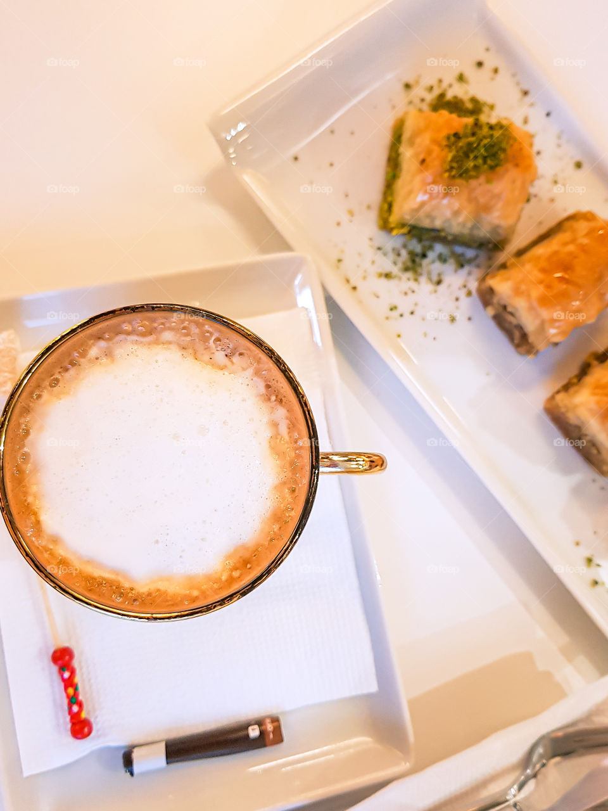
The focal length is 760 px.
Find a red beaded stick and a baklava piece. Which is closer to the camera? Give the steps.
Red beaded stick: at (67, 678), depth ≈ 23.8 cm
Baklava piece: at (456, 177), depth ≈ 27.6 cm
Depths: 23.8 < 27.6
Answer: red beaded stick
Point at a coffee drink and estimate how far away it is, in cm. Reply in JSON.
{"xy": [157, 462], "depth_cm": 21.5}
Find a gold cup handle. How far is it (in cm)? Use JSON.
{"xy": [351, 462], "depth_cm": 22.0}
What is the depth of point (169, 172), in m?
0.275
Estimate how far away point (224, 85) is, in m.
0.278
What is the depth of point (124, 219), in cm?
27.2
